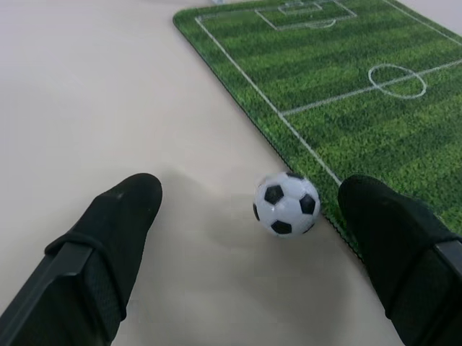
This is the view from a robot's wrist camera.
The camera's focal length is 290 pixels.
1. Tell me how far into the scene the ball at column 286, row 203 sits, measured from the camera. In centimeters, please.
9.2
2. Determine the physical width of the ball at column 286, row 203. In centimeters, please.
2.2
